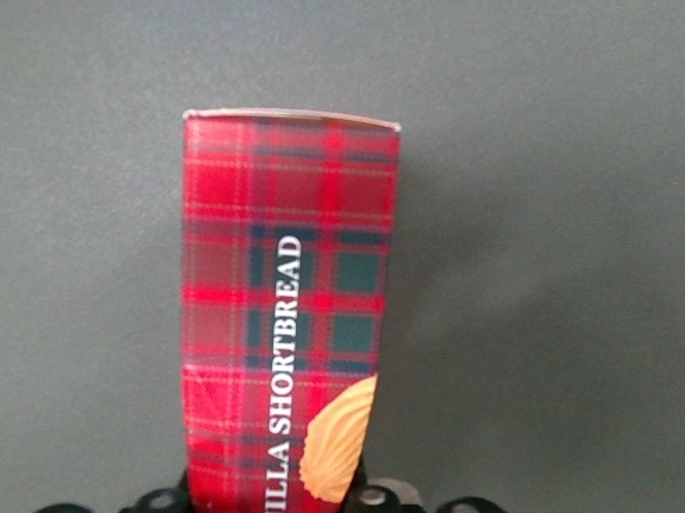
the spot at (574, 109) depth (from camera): 19.5 cm.
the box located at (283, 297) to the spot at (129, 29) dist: 14.1 cm.
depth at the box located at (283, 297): 10.1 cm.
